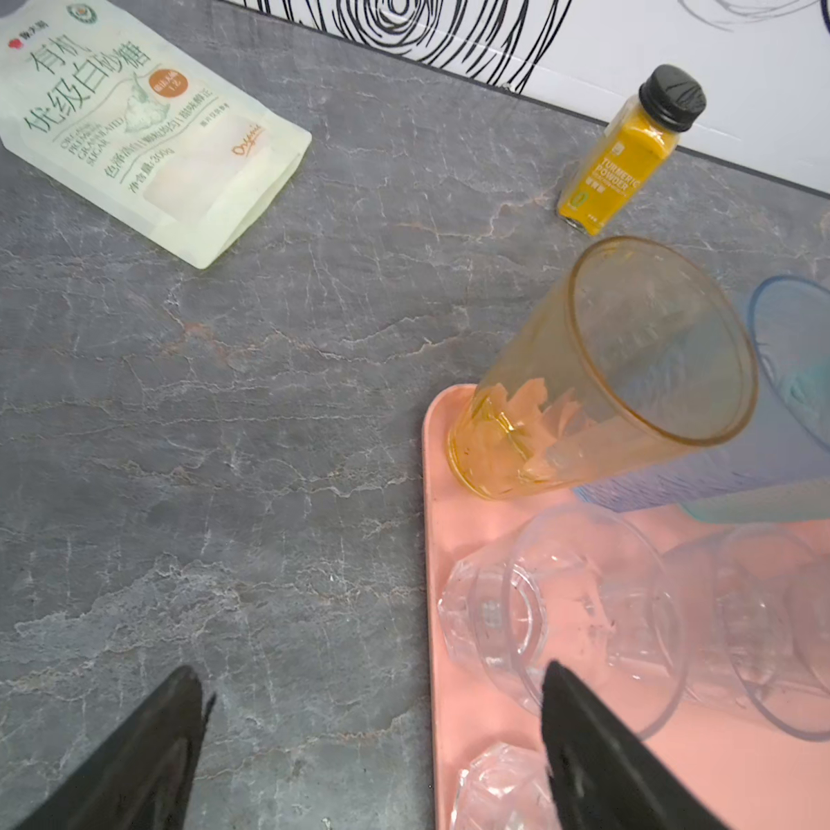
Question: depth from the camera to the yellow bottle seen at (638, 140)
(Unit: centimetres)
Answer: 32.6 cm

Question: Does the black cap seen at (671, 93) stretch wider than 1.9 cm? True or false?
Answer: true

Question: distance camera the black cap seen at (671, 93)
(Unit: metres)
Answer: 0.306 m

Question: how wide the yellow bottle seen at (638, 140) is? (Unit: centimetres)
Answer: 4.5 cm

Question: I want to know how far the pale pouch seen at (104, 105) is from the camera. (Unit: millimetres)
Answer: 299 mm

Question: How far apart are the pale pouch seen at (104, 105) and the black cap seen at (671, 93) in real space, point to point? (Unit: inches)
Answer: 14.6 in

